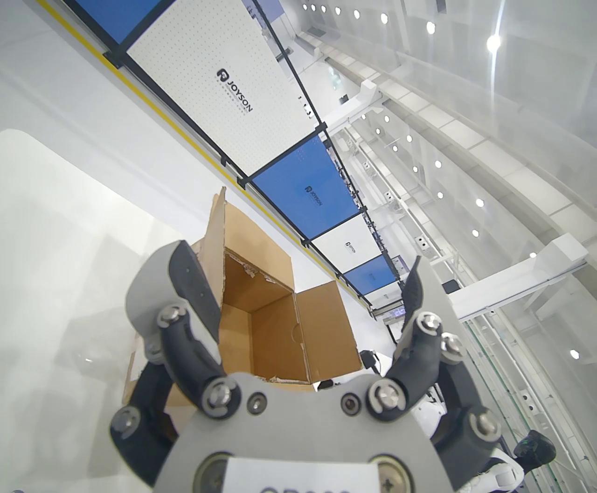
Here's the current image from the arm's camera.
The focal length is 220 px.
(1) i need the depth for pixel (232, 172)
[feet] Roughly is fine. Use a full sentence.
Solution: The estimated depth of pixel (232, 172) from the camera is 9 ft.
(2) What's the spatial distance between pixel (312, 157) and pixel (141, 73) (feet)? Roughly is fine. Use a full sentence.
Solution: The 3D distance between pixel (312, 157) and pixel (141, 73) comes to 6 ft.
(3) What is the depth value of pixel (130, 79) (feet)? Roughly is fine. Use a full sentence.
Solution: Pixel (130, 79) is at a depth of 6 ft.
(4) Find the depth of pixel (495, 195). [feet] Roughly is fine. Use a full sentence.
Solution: Along the camera's viewing axis, pixel (495, 195) is 16 ft out.
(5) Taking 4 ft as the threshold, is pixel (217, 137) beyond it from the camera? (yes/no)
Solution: yes
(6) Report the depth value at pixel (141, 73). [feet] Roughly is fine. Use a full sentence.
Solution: Pixel (141, 73) is at a depth of 6 ft.
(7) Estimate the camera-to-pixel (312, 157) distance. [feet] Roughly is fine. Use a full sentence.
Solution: Pixel (312, 157) sits 9 ft from the camera.
